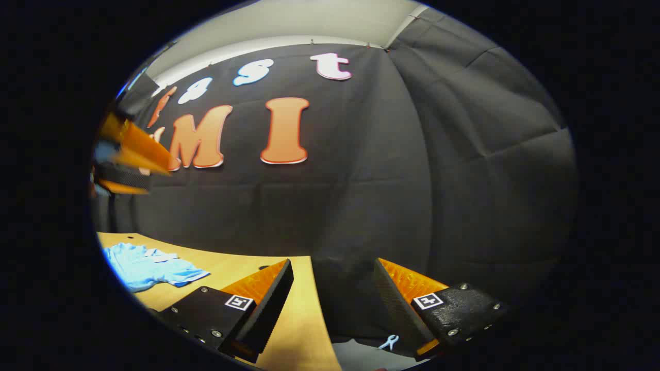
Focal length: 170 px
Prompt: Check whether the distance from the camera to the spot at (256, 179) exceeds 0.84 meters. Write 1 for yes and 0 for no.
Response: 0

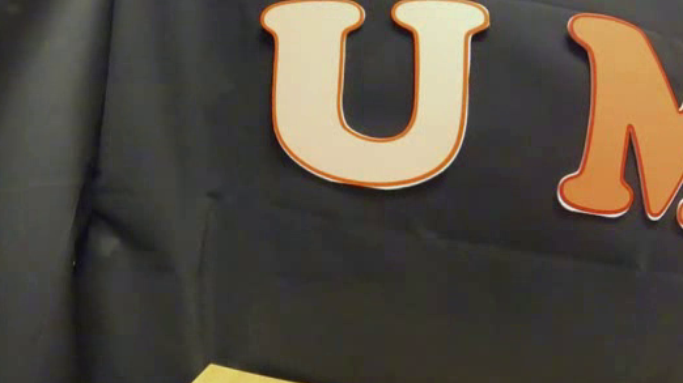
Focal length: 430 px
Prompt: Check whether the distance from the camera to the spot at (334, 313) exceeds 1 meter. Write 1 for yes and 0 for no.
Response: 0

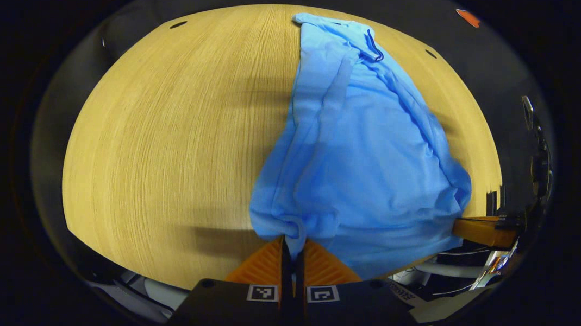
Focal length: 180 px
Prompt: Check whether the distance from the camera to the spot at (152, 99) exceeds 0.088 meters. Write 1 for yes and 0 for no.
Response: 1

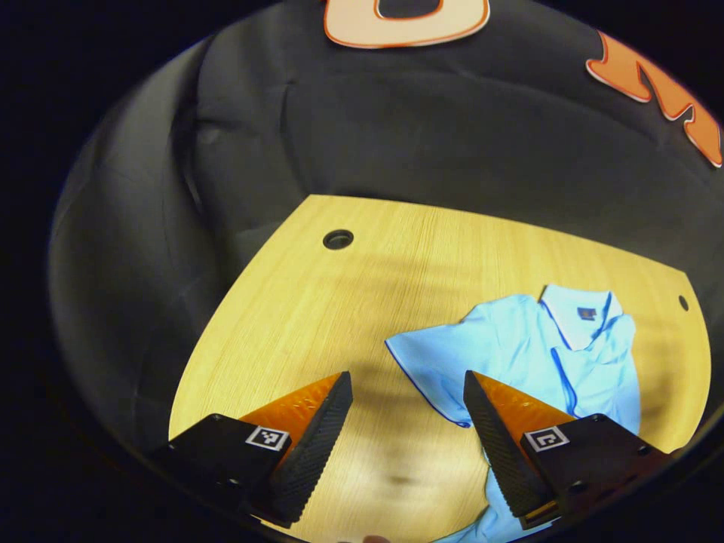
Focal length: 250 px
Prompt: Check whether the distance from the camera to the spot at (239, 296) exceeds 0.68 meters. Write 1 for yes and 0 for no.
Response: 0

